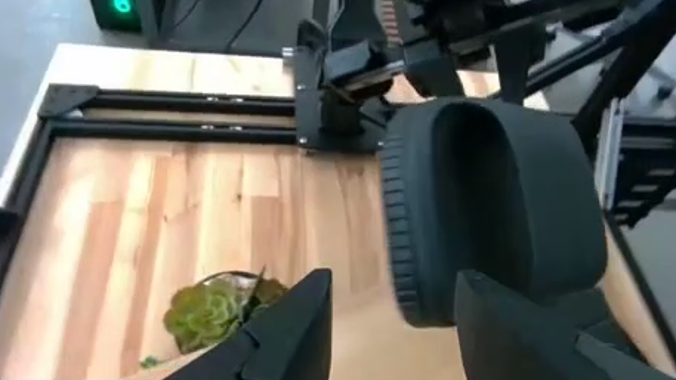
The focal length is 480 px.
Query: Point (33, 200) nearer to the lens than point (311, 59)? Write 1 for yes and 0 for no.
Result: 1
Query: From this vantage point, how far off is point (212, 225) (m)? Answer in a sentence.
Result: In camera coordinates, point (212, 225) has a depth of 0.572 metres.
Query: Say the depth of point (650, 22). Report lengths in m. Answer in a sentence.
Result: The depth of point (650, 22) is 0.568 metres.
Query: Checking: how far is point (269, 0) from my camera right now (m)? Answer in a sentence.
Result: The distance from the camera to point (269, 0) comes out to 2.274 metres.
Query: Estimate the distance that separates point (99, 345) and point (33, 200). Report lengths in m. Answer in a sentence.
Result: The distance separating point (99, 345) and point (33, 200) is roughly 0.204 metres.
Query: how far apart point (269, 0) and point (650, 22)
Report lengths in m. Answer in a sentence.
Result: The Euclidean distance from point (269, 0) to point (650, 22) measures 1.961 metres.
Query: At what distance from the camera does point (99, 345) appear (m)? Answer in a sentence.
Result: Along the camera's viewing axis, point (99, 345) is 0.469 metres out.
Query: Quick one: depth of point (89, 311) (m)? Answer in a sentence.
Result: Judging by eye, point (89, 311) is 0.489 metres from the camera.
